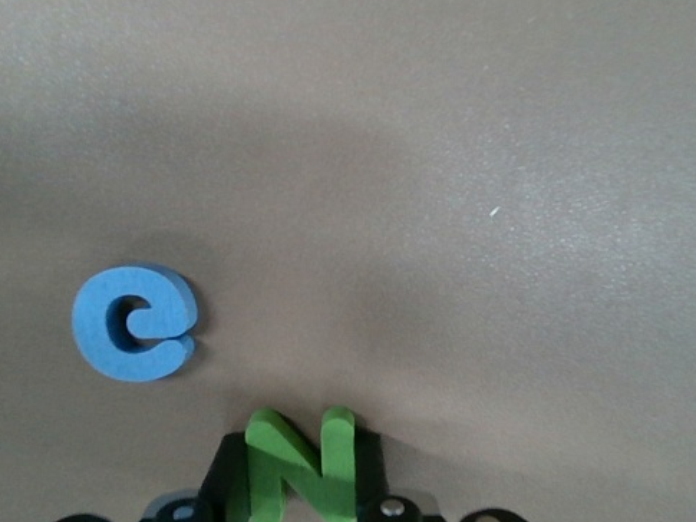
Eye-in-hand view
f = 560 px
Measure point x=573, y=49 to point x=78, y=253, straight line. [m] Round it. 0.14
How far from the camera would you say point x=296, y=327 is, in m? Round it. 0.15
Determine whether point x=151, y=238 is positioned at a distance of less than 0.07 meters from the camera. No.
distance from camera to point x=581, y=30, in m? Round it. 0.14
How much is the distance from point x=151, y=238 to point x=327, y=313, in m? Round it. 0.05
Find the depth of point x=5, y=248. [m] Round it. 0.15
